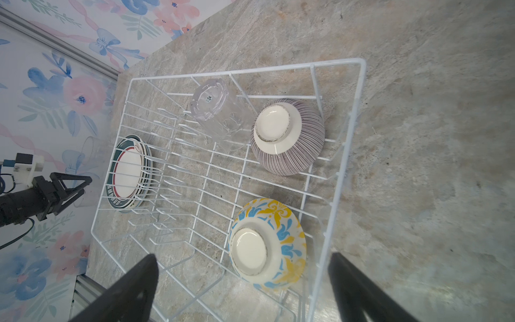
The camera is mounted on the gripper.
<question>In this picture, how far from the camera is the floral bowl, in millimeters?</question>
<answer>Around 222 millimeters</answer>
<question>Tell me if the floral bowl would slide into a 200 millimeters opening without touching the sides. (Y/N)</question>
<answer>Y</answer>
